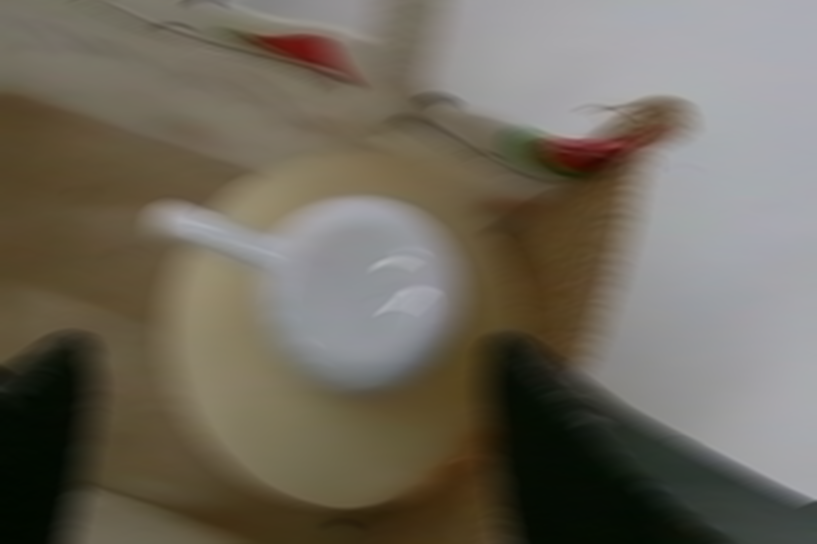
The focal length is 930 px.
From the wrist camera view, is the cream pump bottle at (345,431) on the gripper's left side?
no
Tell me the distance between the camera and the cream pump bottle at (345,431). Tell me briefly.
I'd say 18.0 centimetres.
